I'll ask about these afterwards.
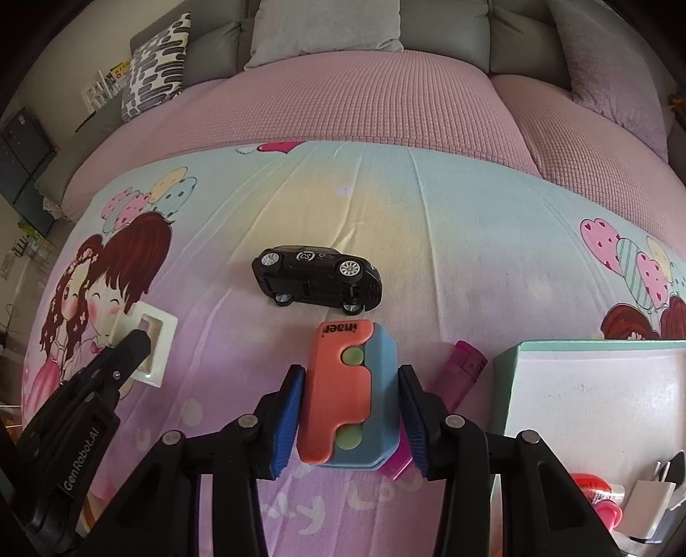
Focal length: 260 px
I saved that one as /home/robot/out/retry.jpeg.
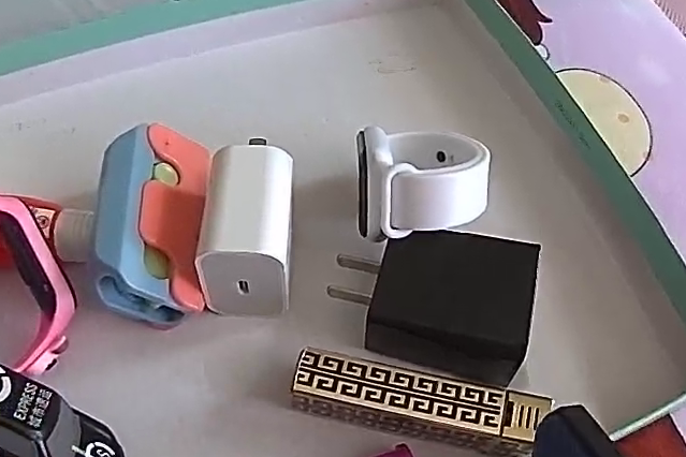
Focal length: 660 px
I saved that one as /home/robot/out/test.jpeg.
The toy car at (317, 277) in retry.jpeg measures 3.3 cm across.
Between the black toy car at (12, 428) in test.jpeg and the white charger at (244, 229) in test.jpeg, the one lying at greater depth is the white charger.
